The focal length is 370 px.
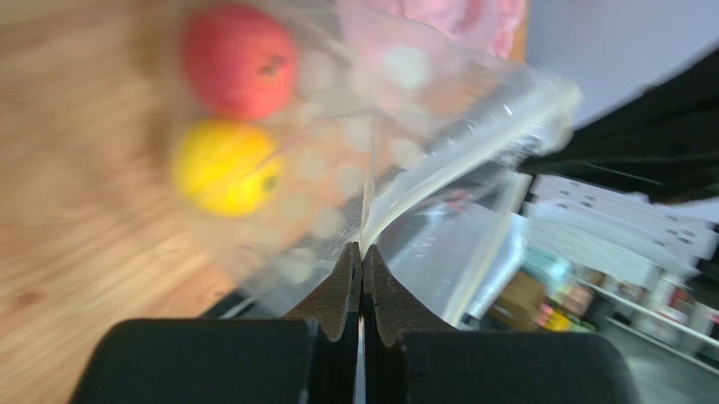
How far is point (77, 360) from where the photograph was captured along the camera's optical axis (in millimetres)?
300

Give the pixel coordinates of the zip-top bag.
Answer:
(404, 168)

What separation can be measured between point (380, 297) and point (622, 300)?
15.549 feet

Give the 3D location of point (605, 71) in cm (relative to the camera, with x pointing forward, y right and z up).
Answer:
(65.7, 43.8, 24.4)

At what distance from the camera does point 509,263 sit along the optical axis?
103.5 centimetres

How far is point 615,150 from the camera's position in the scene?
196mm

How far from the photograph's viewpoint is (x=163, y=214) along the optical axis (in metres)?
0.310

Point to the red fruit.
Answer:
(240, 60)

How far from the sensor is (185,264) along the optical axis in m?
0.340

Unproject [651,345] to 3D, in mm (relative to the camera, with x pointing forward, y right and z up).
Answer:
(3628, 2890, -1407)

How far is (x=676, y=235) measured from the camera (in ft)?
1.340

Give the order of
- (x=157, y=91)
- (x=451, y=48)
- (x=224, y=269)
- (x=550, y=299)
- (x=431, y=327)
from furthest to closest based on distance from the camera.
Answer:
(x=550, y=299) → (x=224, y=269) → (x=157, y=91) → (x=451, y=48) → (x=431, y=327)

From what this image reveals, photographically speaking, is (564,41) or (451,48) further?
(564,41)

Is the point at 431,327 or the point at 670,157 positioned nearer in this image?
the point at 431,327

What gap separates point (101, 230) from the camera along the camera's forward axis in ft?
0.918

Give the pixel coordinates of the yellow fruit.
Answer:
[223,166]

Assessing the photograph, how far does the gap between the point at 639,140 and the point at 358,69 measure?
160 mm

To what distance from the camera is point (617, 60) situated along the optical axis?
0.634 m

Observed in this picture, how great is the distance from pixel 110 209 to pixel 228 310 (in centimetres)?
16.9

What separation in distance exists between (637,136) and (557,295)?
4.160 metres
